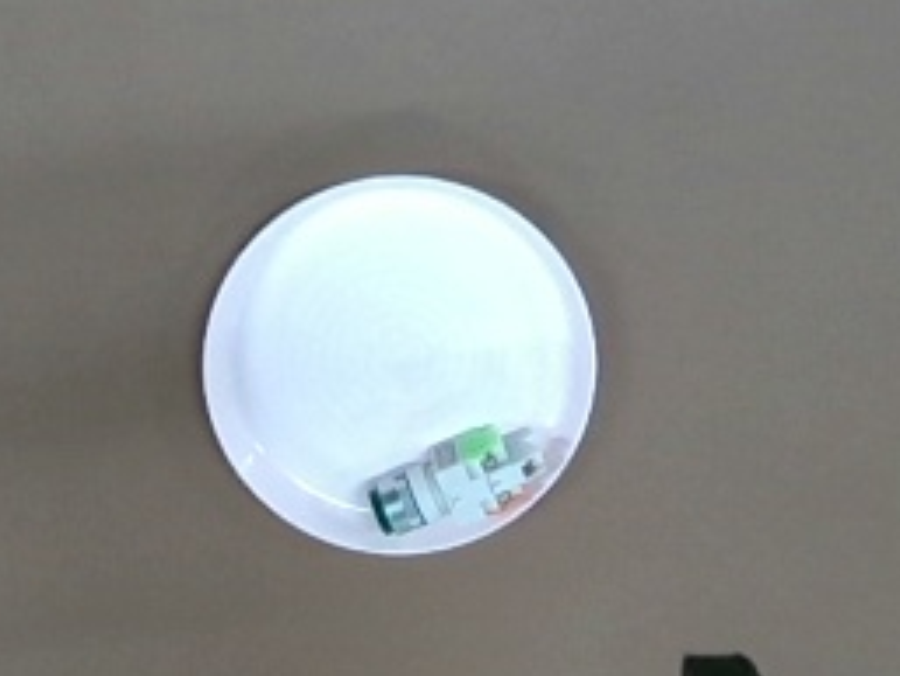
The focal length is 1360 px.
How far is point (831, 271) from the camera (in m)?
0.647
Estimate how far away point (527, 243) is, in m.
0.634
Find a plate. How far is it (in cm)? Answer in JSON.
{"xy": [400, 316], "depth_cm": 64.3}
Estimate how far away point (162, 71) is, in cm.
63.0
